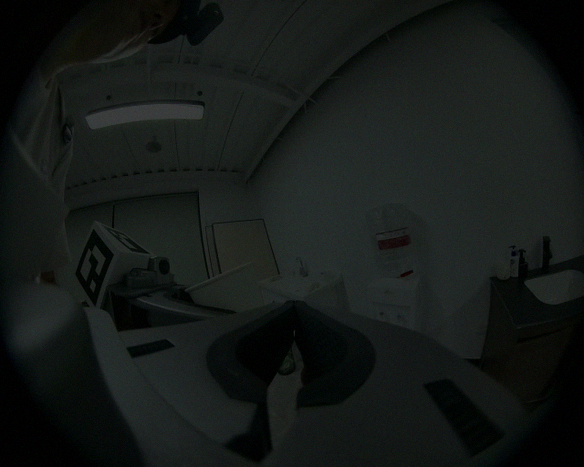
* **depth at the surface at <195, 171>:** 2.04 m
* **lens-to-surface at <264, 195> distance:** 2.22 m
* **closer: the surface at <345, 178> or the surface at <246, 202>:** the surface at <345, 178>
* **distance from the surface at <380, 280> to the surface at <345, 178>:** 0.83 m
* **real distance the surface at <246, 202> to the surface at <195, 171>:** 1.10 m
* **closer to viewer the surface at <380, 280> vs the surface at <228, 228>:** the surface at <380, 280>
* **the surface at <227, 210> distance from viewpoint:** 2.24 m
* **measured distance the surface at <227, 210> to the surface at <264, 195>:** 0.69 m
